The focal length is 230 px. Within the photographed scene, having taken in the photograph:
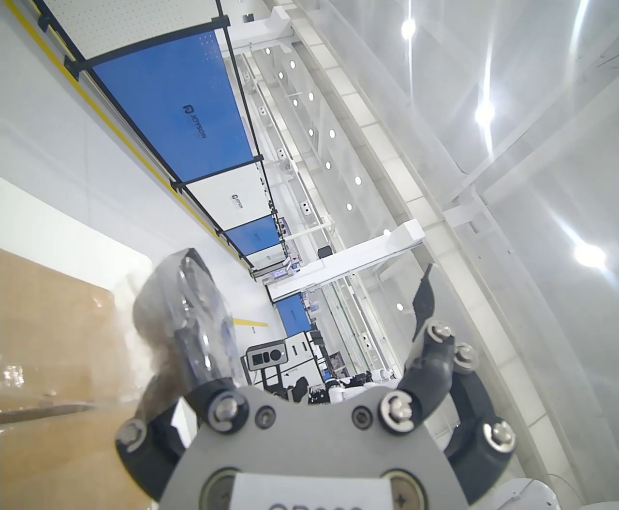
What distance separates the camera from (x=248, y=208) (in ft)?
11.93

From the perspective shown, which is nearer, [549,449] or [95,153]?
[95,153]

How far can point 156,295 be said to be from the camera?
7.9 cm

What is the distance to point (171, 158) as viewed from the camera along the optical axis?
94.03 inches

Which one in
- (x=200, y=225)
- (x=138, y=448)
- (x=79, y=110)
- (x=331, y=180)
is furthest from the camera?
(x=331, y=180)

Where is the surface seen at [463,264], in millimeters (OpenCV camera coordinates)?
(3026, 200, 4691)

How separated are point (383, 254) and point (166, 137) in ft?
15.10

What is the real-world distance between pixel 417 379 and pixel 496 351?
579.2 centimetres

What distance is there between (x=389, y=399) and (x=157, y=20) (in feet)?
7.76

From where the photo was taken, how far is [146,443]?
6.2cm

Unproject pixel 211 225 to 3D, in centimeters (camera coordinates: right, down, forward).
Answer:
(-167.8, -47.1, 369.4)

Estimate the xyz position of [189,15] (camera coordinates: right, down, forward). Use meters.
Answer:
(-0.867, -1.644, 1.447)

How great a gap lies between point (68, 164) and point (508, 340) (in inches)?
257.32

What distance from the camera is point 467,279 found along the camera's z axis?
15.157 feet

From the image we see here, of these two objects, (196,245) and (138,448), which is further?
(196,245)

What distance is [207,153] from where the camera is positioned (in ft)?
8.19

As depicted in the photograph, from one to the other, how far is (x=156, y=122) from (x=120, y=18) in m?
0.79

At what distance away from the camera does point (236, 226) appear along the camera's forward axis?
12.886 ft

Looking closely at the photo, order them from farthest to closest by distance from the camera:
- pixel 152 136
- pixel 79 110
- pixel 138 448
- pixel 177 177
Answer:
1. pixel 177 177
2. pixel 152 136
3. pixel 79 110
4. pixel 138 448

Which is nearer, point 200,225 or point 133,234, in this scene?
point 133,234

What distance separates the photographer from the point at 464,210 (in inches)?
181.93

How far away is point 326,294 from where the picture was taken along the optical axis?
753.8 cm

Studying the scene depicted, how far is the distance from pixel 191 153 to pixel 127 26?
1.15 metres
